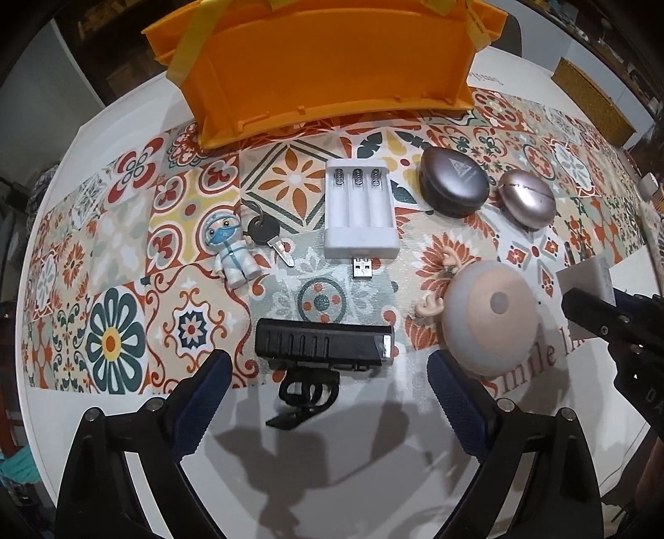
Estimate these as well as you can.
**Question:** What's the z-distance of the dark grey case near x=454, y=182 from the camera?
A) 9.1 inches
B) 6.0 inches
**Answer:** B

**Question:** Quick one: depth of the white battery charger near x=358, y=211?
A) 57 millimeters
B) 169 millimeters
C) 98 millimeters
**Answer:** B

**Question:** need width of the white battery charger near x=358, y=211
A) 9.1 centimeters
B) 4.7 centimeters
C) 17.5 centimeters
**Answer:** B

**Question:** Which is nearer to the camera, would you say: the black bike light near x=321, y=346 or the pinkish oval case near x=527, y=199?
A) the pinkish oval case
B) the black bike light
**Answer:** B

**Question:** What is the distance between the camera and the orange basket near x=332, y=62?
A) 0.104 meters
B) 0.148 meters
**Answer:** B

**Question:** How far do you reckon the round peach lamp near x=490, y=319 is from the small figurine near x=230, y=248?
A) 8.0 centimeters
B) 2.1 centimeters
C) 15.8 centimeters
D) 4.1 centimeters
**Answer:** C

